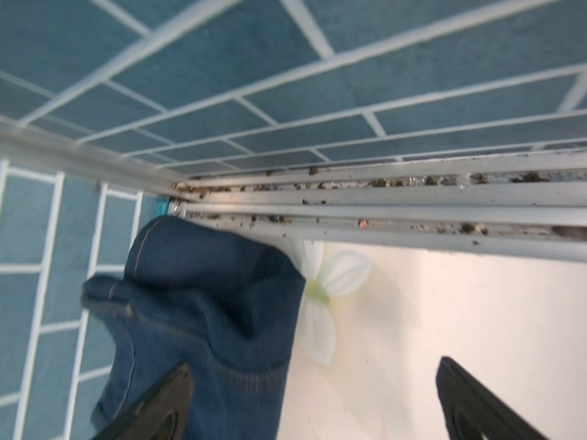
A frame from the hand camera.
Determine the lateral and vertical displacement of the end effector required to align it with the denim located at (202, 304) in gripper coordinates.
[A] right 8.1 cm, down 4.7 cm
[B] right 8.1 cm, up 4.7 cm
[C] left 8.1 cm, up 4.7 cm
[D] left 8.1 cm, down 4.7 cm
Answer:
[D] left 8.1 cm, down 4.7 cm
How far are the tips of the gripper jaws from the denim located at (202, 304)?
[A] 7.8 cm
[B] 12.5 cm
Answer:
[B] 12.5 cm
